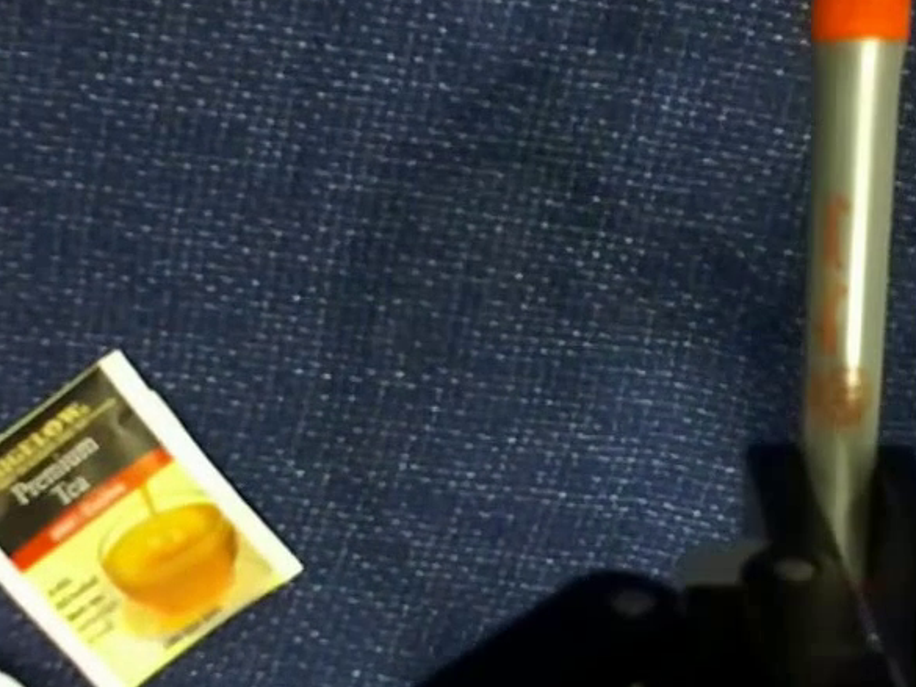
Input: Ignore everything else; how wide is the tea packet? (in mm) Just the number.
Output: 62
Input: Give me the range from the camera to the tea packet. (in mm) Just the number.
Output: 253
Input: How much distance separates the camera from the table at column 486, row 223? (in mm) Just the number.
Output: 239
